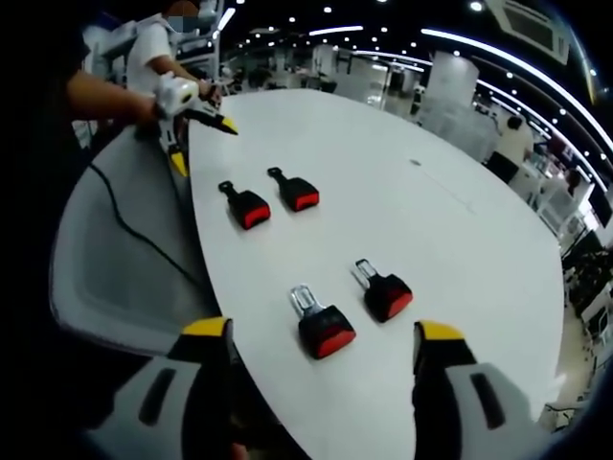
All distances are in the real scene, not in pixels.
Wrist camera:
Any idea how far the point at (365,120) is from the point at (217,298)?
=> About 0.945 m apart.
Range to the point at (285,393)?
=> The point at (285,393) sits about 0.161 m away.
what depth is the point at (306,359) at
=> Depth: 0.190 m.
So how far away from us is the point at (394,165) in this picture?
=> Roughly 0.514 m from the viewpoint.
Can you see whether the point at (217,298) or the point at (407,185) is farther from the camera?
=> That would be the point at (407,185).
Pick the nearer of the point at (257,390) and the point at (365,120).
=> Should be the point at (257,390).
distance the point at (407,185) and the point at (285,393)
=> approx 0.477 m
